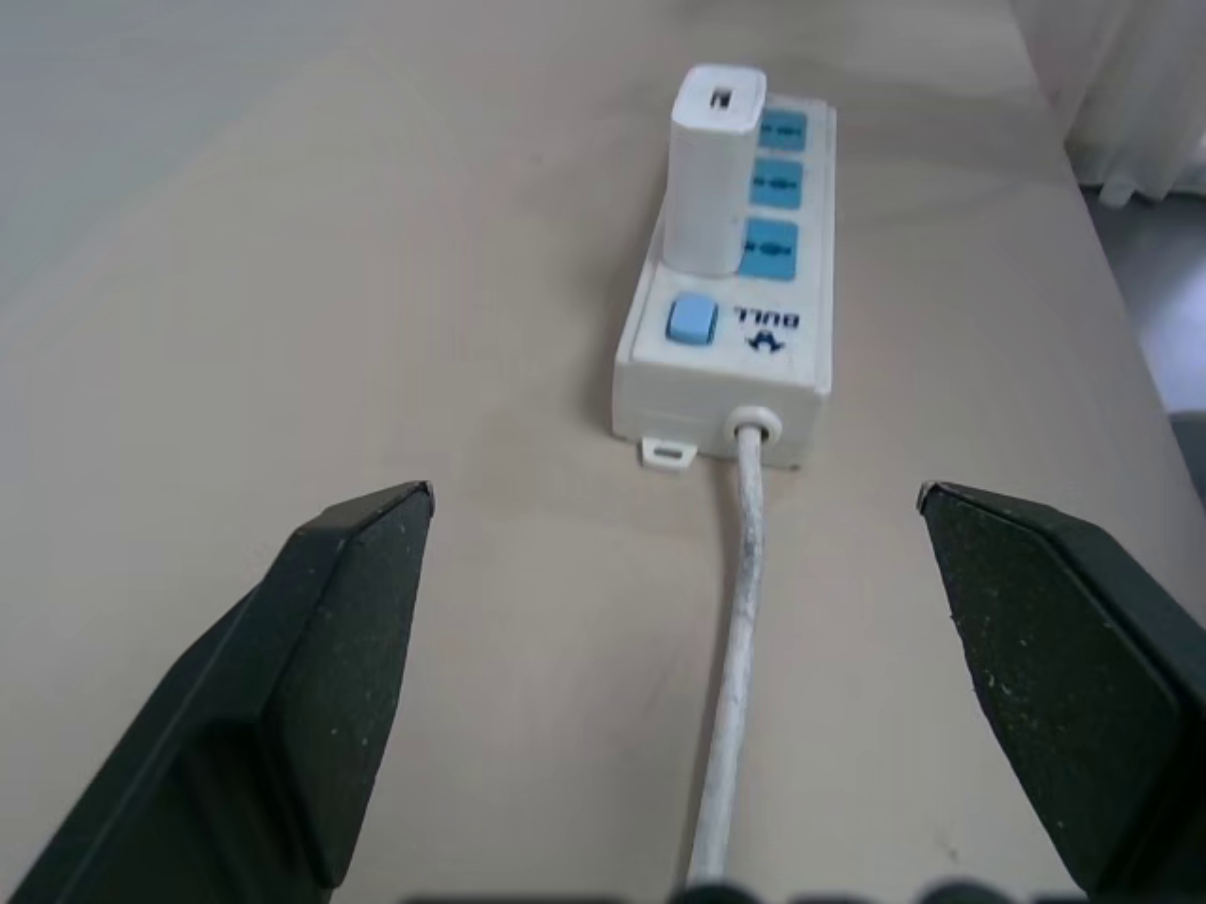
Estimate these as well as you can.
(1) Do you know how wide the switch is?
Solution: 12 mm
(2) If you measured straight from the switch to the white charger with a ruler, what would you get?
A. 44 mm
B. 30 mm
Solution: A. 44 mm
